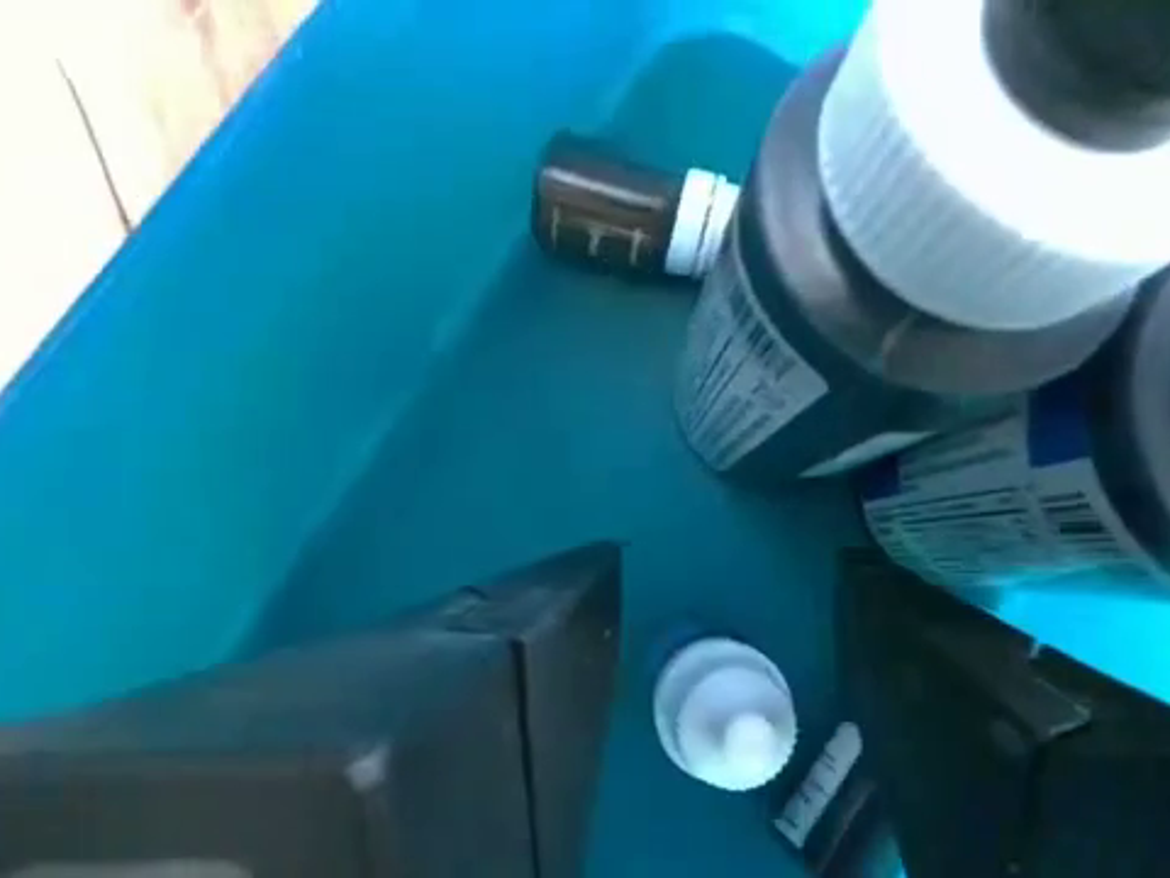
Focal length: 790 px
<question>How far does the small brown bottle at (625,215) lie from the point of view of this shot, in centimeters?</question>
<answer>Around 12.7 cm.</answer>
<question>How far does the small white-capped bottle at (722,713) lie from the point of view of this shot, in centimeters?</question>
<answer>Around 9.6 cm.</answer>
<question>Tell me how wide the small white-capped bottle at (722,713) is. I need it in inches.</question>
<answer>I'd say 0.7 in.</answer>
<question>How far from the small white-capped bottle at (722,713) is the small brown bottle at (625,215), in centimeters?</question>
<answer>Somewhere around 7.7 cm.</answer>
